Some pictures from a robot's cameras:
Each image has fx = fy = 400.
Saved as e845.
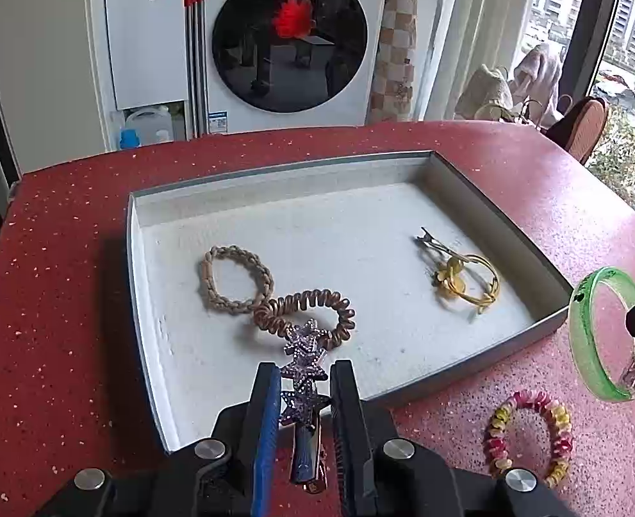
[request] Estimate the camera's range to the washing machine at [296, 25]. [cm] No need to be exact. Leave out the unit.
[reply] 106
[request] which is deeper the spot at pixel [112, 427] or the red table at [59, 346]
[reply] red table at [59, 346]
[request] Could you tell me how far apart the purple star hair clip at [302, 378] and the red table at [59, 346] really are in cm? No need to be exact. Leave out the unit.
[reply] 20
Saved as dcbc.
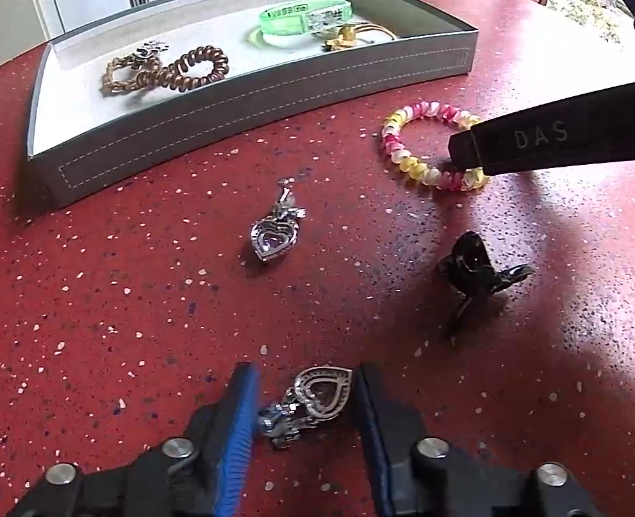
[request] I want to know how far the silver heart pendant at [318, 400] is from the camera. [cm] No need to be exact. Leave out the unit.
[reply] 12
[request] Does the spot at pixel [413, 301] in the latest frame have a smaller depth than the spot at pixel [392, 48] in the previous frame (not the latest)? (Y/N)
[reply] Y
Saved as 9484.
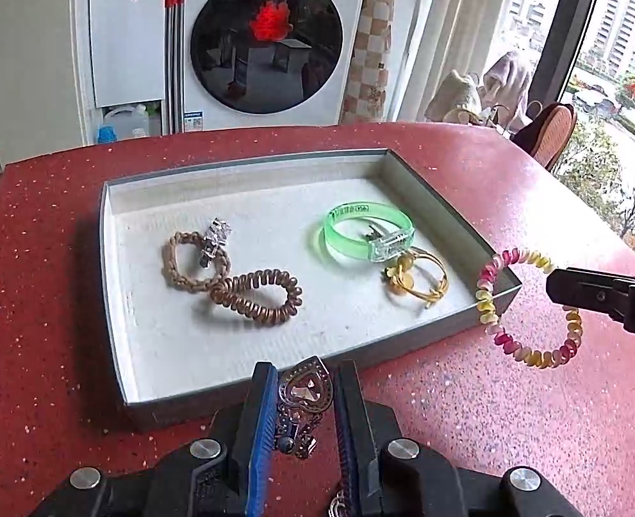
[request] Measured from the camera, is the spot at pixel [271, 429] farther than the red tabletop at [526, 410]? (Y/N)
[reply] N
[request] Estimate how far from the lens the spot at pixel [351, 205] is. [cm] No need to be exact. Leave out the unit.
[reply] 35
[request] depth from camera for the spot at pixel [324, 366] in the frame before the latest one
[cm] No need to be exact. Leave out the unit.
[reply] 13
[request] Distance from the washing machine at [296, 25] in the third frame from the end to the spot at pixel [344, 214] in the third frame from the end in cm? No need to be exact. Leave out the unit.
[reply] 99
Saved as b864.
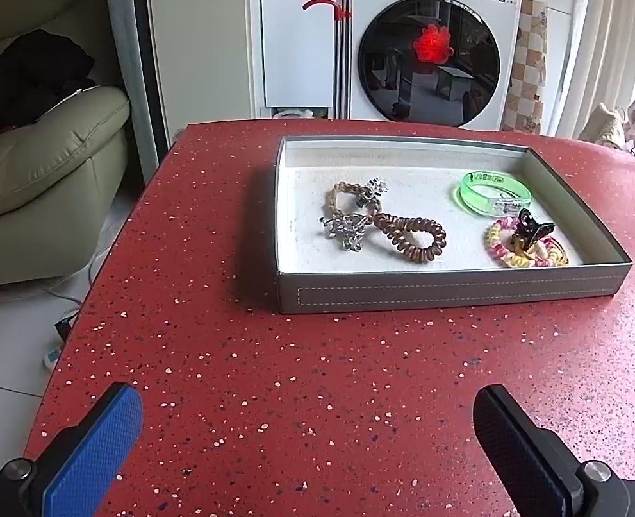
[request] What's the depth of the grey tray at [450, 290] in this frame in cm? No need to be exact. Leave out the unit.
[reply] 25
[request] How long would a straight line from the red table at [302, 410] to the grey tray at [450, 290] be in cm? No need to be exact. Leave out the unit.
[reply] 12
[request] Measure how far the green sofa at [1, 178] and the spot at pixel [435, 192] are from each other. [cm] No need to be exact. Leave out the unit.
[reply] 91
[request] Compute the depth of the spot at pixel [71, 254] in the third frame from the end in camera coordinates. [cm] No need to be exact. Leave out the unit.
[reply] 16
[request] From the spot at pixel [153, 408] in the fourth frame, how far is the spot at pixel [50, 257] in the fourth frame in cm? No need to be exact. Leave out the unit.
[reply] 88
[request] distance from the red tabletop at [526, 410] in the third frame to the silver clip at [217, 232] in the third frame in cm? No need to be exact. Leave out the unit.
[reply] 27
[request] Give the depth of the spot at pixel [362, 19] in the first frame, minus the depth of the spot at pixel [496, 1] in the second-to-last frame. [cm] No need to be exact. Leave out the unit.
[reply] 19
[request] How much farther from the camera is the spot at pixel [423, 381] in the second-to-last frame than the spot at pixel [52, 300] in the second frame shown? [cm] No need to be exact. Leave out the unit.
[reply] 10
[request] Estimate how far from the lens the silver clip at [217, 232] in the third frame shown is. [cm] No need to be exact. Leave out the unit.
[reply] 30
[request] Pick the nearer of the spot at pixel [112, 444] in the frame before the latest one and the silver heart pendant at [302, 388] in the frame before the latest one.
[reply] silver heart pendant at [302, 388] in the frame before the latest one
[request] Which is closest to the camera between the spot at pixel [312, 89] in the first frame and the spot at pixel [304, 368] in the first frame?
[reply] spot at pixel [304, 368] in the first frame
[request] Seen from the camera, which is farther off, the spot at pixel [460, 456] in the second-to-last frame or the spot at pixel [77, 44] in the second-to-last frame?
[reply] spot at pixel [77, 44] in the second-to-last frame
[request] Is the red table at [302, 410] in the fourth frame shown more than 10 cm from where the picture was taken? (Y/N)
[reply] Y
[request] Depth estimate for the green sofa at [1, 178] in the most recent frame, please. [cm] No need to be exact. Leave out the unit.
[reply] 69
